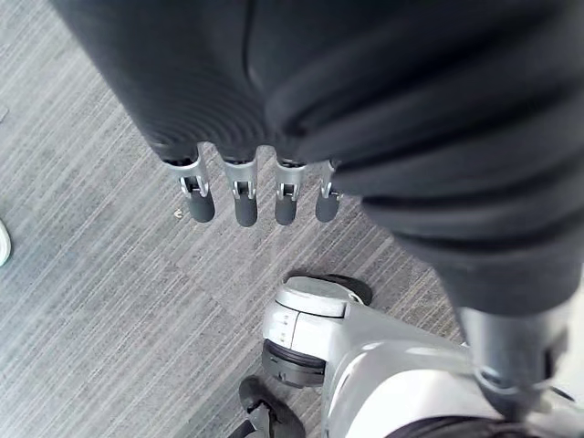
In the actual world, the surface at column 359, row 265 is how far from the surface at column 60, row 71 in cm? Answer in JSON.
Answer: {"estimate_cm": 66.2}
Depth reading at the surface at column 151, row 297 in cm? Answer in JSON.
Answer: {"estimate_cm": 53.9}
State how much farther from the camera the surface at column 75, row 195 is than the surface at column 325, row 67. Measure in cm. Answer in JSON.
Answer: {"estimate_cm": 46.4}
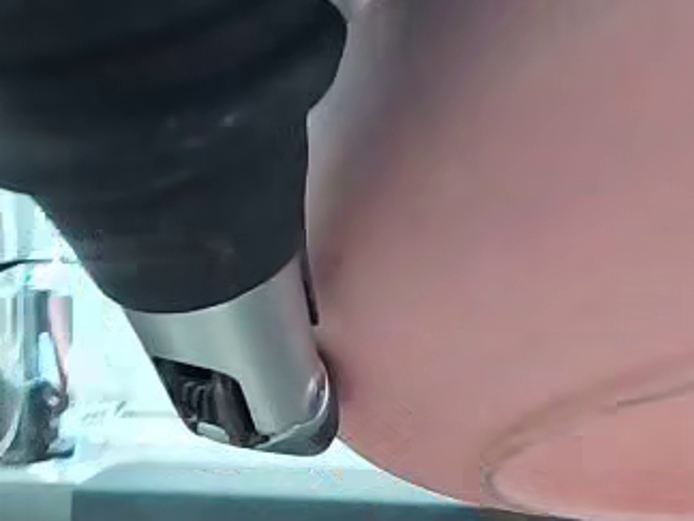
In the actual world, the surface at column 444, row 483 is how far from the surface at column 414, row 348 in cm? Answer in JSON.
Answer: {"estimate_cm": 3.6}
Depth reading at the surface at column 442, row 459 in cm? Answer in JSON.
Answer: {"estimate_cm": 9.9}
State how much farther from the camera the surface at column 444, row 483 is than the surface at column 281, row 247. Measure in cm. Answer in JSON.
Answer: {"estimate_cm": 3.7}
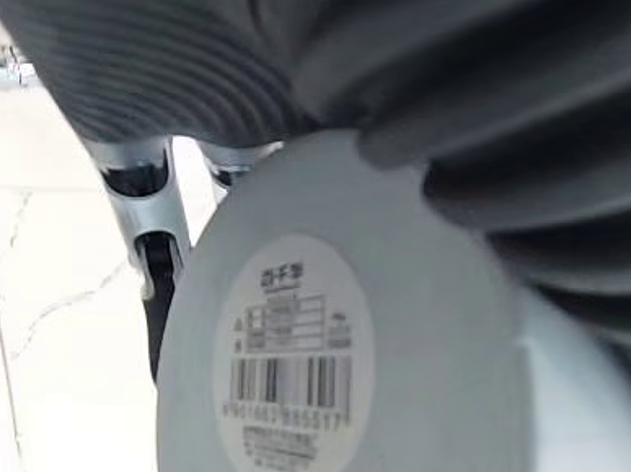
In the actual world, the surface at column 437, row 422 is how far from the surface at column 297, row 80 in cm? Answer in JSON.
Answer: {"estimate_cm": 5.0}
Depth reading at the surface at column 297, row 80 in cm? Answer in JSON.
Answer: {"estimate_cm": 7.1}
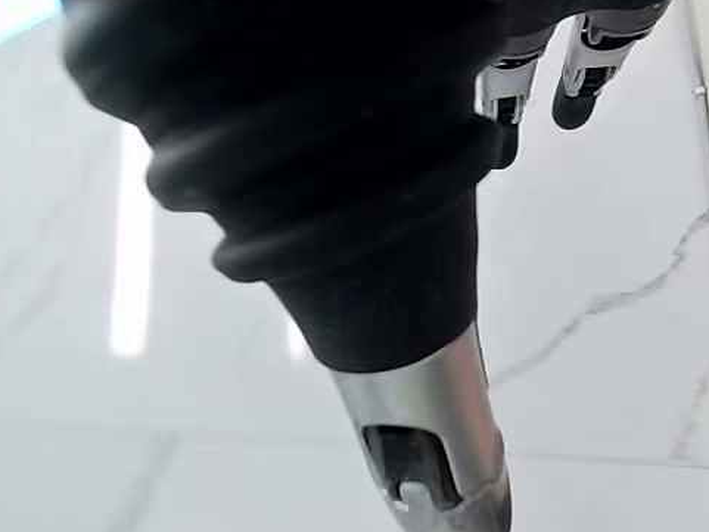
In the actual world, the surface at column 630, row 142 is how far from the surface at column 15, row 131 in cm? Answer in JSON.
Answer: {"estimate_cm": 105.6}
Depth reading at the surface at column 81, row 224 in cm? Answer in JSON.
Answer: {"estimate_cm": 74.5}
